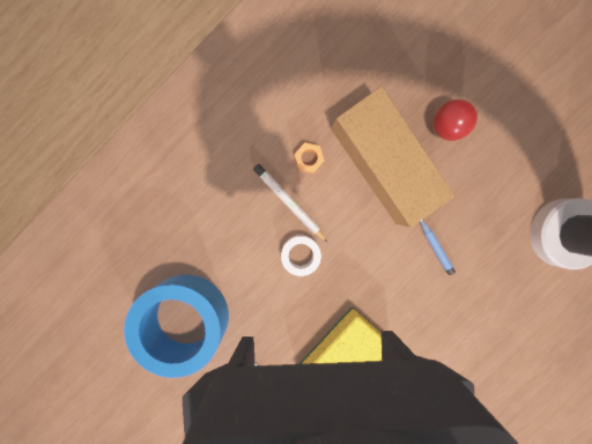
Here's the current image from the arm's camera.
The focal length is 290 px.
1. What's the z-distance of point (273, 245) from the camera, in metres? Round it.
Somewhere near 0.38 m.
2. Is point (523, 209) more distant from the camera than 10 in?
yes
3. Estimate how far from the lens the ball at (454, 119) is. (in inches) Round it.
Close to 13 in.
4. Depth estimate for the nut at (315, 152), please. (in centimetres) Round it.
Somewhere near 36 cm.
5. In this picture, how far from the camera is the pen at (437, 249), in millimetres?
Roughly 372 mm.
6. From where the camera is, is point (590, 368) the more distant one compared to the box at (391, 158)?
yes
